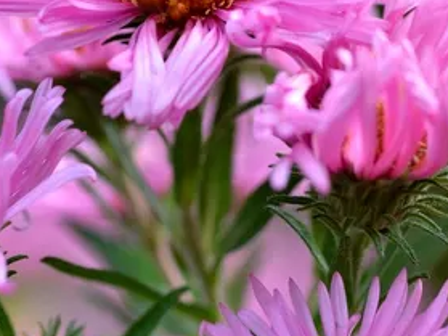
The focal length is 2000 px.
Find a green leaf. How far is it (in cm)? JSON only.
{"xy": [219, 163], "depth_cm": 18.6}
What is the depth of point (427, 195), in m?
0.162
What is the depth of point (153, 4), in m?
0.180
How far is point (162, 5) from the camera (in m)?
0.179
